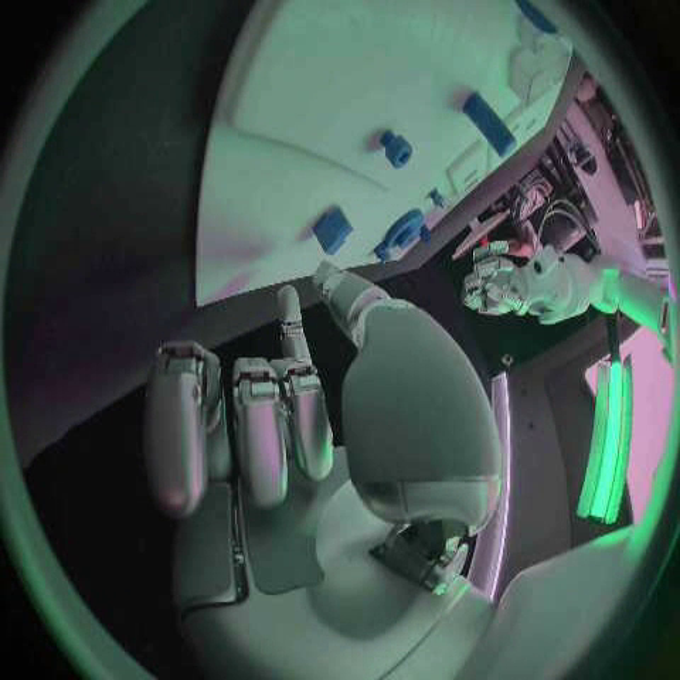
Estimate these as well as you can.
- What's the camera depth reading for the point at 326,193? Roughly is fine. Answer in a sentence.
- Along the camera's viewing axis, the point at 326,193 is 11 centimeters out.
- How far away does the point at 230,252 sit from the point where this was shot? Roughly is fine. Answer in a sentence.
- From where the picture was taken, the point at 230,252 is about 11 centimeters away.
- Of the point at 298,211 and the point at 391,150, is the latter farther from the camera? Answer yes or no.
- No
